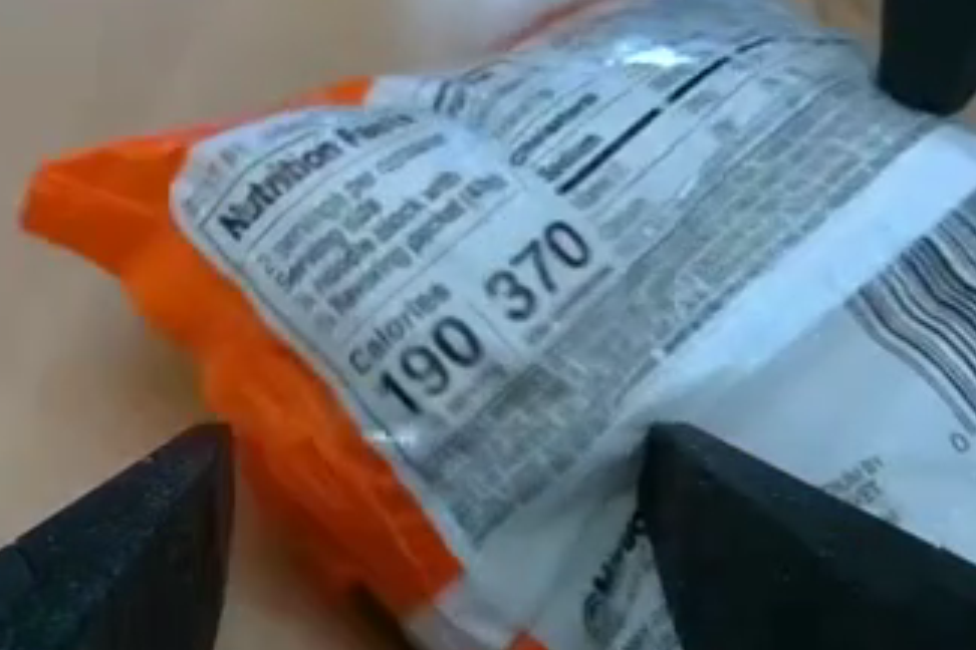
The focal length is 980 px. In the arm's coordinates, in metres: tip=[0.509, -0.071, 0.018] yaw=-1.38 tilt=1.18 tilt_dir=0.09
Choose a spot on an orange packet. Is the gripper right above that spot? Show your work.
Orange packet: pixel (670, 341)
Going straight down, the gripper lands at: (436, 460)
Error right in the picture ≈ 0.023 m
Error up in the picture ≈ 0.010 m
Picture right, in the arm's axes = (cos(yaw), sin(yaw)) = (cos(-1.38), sin(-1.38)) = (0.190, -0.982)
Picture up, in the arm's axes = (-sin(yaw), cos(yaw)) = (0.982, 0.190)
Move = error right · picture right + error up · picture up = 0.023 · (0.190, -0.982) + 0.010 · (0.982, 0.190) = (0.014, -0.021) m
New position = tip + move = (0.509, -0.071) + (0.014, -0.021) = (0.523, -0.092) m
Distance to move = √(0.014² + (-0.021)²) = 0.025 m
Lined up (within 0.02 m)? 0.025 ≥ 0.02, so no
